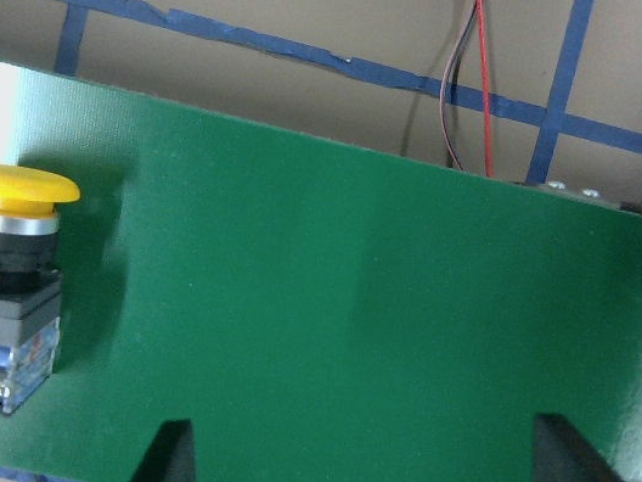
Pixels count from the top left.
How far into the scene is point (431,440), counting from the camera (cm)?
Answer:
22.3 centimeters
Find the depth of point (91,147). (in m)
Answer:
0.201 meters
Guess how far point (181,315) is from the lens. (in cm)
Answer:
21.1 centimeters
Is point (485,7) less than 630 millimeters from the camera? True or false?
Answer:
true
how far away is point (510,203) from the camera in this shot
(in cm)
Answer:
21.2 centimeters
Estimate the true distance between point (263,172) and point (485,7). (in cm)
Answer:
14.9 centimeters
